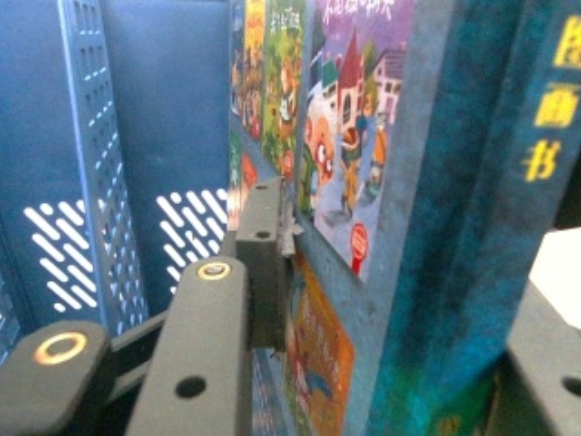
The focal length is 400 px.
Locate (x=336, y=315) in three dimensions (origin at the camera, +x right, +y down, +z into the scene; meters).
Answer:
(0.009, 0.018, 0.073)

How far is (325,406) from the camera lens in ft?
0.258

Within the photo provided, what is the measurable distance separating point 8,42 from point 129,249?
131 millimetres

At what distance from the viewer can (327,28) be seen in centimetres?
7.4

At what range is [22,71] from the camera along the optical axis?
0.229 meters

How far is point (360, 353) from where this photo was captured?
63mm

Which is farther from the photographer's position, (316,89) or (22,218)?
(22,218)

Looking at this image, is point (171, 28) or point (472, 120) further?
point (171, 28)

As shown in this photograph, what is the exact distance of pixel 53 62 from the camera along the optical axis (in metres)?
0.230

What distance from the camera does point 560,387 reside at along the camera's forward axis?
49 mm

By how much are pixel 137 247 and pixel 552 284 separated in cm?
41.8

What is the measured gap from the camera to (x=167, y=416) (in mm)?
46

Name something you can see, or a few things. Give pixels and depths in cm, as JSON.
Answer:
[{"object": "picture book", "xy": [394, 182], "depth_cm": 5.2}]

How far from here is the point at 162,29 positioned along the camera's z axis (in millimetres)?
237

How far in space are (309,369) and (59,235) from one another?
24.9 centimetres

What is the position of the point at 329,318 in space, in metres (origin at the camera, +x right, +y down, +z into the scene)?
(0.008, 0.020, 0.076)

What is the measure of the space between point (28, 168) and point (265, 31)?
0.197 metres

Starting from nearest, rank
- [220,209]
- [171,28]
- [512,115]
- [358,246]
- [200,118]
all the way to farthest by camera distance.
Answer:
[512,115], [358,246], [171,28], [200,118], [220,209]
